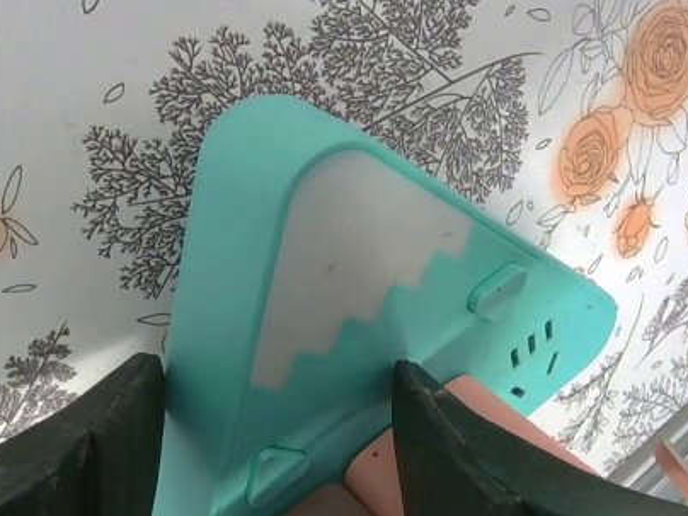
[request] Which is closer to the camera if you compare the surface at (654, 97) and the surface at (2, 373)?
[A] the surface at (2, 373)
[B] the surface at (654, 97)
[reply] [A] the surface at (2, 373)
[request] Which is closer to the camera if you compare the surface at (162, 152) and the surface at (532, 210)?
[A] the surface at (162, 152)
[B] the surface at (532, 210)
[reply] [A] the surface at (162, 152)
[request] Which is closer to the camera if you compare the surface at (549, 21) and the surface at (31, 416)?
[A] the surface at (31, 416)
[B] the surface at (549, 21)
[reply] [A] the surface at (31, 416)
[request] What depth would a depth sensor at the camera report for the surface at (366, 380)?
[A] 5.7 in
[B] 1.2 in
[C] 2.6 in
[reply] [A] 5.7 in
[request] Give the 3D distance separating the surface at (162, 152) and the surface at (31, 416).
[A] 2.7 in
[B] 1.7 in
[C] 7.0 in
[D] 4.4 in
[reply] [A] 2.7 in
